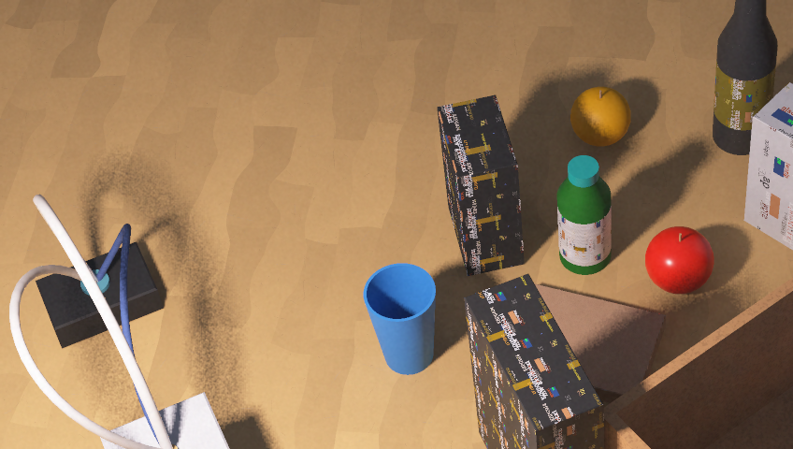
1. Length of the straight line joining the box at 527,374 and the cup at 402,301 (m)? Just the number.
0.29
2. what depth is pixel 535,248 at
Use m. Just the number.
1.90
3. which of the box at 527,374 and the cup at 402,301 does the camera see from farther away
cup
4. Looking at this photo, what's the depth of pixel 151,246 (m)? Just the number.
1.95
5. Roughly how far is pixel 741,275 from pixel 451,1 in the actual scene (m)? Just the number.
0.51
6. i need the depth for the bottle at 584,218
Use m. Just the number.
1.80
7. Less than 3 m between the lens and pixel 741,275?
yes
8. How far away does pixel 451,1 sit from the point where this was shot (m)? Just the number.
2.13
